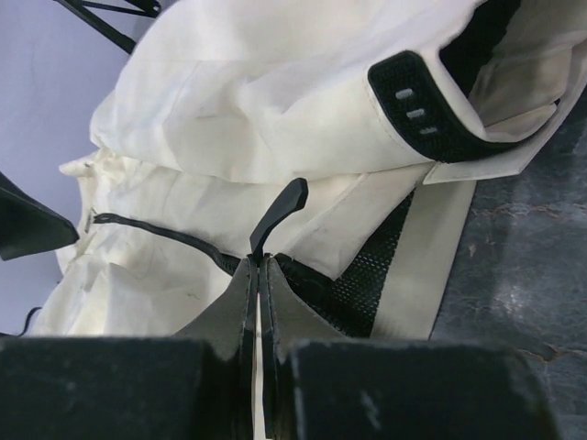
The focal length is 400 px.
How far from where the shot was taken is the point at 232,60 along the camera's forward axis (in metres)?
0.298

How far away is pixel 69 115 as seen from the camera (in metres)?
0.750

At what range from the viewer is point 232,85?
260 millimetres

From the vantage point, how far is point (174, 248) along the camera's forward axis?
1.069 ft

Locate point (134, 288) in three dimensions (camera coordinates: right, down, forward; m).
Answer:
(-0.118, 0.050, 0.284)

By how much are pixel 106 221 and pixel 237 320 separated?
0.524 m

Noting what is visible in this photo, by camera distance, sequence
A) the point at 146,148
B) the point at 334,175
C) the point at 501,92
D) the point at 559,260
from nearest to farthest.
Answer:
the point at 559,260 < the point at 501,92 < the point at 334,175 < the point at 146,148

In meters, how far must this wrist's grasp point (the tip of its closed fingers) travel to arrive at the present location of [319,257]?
0.032

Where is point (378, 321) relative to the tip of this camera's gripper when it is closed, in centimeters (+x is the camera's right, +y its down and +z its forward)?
(5.0, 2.8, 3.1)

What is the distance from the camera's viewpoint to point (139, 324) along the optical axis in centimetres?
24.8

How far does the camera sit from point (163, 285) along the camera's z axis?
303mm

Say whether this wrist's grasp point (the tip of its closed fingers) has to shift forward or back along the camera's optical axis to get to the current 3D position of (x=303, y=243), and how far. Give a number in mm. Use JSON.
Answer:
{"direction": "forward", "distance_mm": 23}

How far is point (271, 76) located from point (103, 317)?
0.893 feet

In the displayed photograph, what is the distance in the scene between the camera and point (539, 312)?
0.457 ft

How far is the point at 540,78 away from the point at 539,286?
7.8cm

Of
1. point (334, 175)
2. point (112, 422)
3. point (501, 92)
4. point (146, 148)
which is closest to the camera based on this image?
point (112, 422)

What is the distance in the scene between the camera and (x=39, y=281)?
77.0 centimetres

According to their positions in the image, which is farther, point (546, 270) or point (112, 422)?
point (546, 270)

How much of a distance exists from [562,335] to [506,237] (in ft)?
0.121

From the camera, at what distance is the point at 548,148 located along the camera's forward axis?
0.149 metres

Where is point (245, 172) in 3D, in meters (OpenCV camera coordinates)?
(-0.032, -0.031, 0.260)

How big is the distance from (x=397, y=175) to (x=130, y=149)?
31.2 centimetres

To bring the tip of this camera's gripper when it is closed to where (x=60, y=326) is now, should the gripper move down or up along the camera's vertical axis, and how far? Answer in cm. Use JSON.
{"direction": "down", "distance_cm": 11.9}

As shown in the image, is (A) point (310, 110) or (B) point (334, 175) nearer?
(A) point (310, 110)

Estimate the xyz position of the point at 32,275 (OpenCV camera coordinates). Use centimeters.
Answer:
(-52.8, 11.2, 76.0)

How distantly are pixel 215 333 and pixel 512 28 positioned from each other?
6.66 inches

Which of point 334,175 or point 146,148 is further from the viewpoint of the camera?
point 146,148
